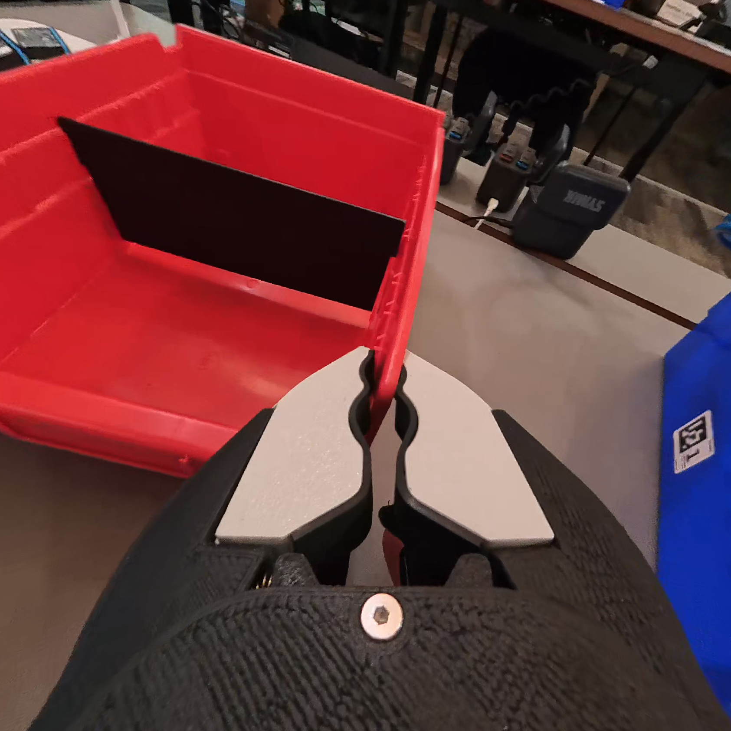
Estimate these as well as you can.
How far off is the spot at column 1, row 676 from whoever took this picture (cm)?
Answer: approx. 12.9 cm
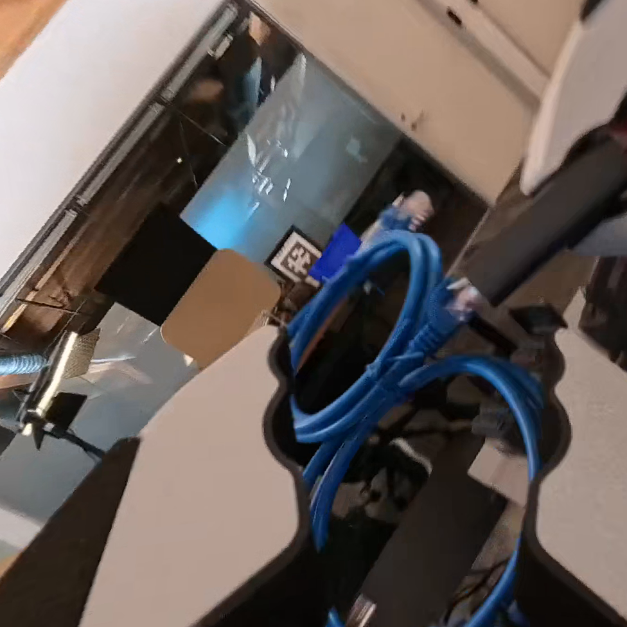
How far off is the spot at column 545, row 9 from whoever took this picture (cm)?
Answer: approx. 438.0 cm
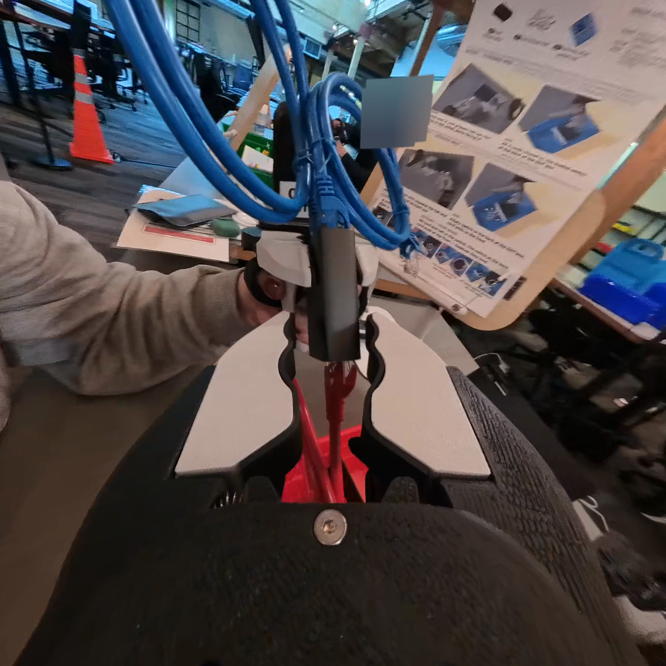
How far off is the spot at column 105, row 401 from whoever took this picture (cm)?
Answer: approx. 32.3 cm
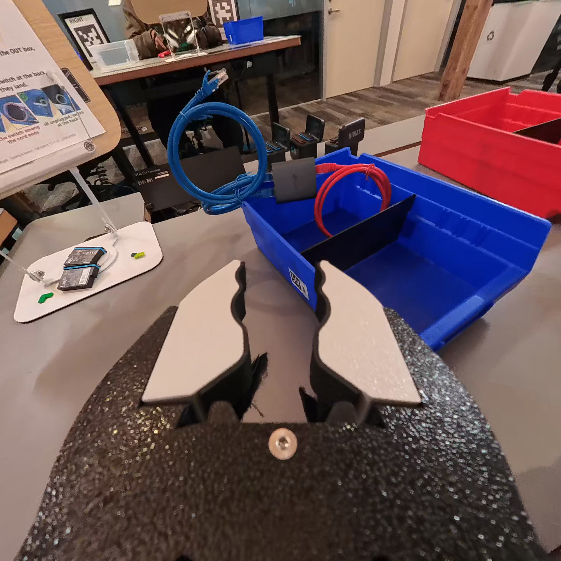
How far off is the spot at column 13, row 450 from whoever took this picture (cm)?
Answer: approx. 23.8 cm
